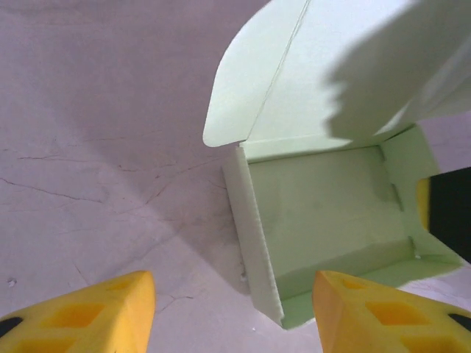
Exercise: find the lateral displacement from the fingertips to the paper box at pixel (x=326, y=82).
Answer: 0.047 m to the right
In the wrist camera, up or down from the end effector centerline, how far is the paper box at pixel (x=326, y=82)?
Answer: 0.052 m up
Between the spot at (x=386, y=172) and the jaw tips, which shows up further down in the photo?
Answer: the jaw tips
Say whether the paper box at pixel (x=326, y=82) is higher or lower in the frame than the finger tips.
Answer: higher
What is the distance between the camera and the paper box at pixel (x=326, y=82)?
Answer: 0.143 m
